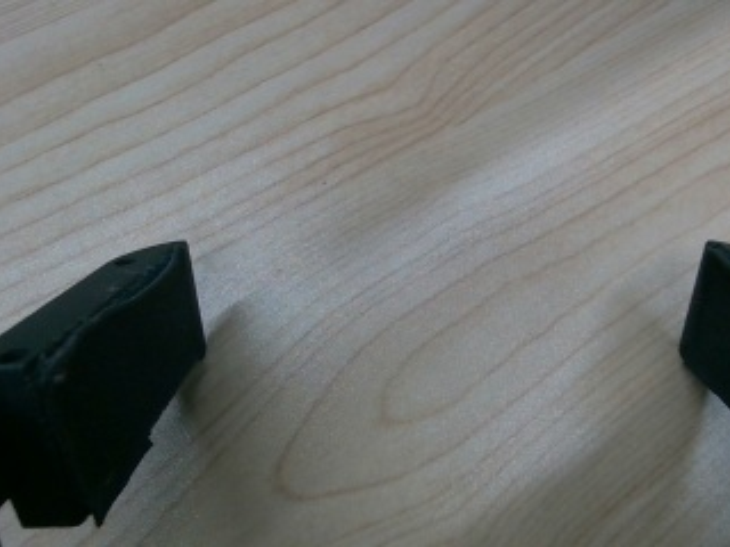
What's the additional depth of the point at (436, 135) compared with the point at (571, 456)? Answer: 31 millimetres
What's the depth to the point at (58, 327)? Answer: 64 millimetres
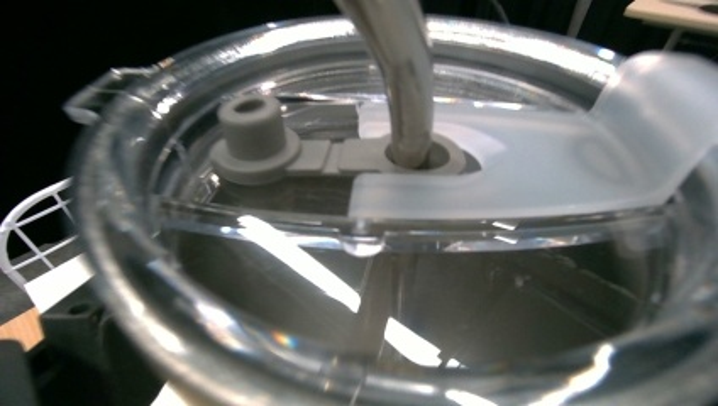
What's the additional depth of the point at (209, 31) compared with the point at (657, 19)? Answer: 241 millimetres
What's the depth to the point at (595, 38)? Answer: 1502 millimetres
